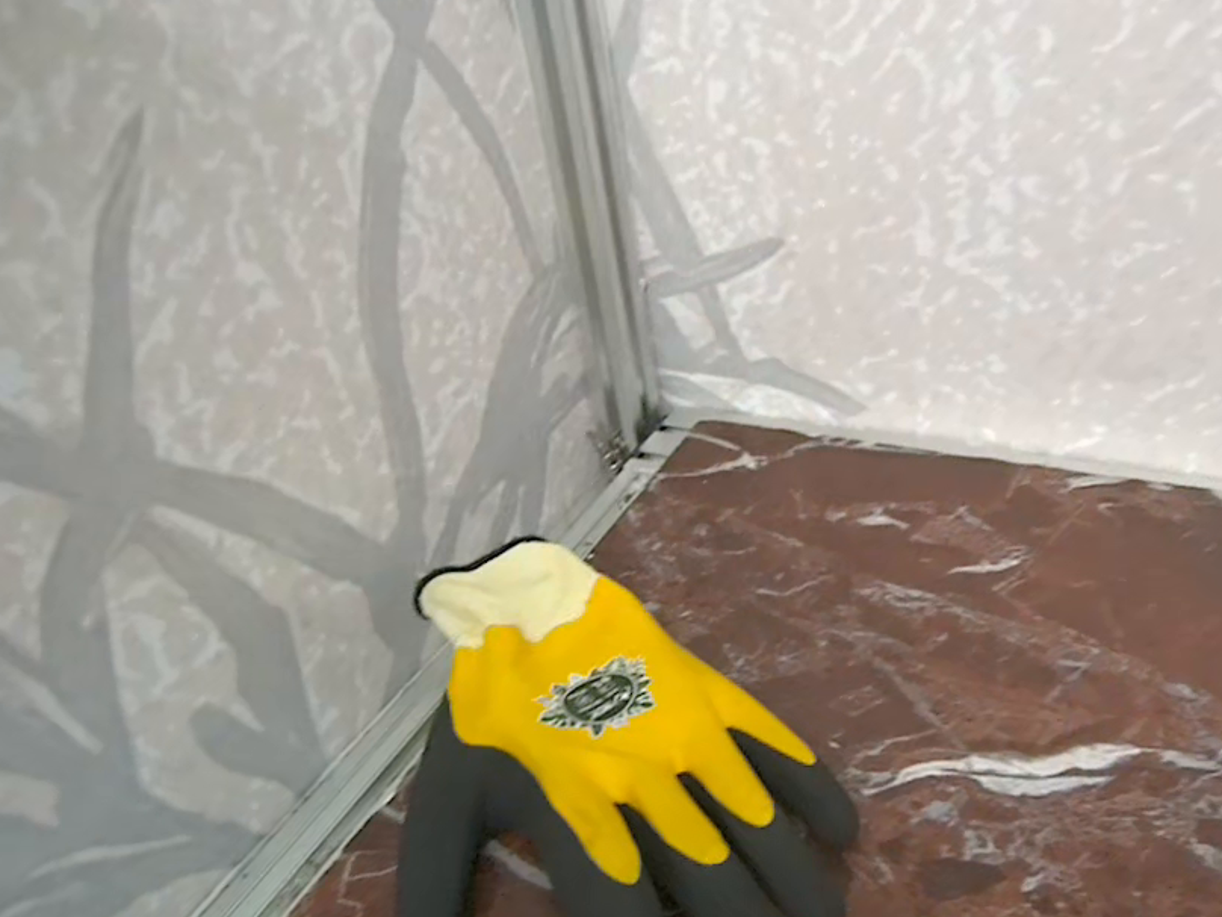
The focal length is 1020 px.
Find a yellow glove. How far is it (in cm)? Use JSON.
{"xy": [614, 742], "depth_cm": 35.5}
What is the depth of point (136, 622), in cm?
37.6
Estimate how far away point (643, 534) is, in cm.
50.5
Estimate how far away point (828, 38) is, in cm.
50.0
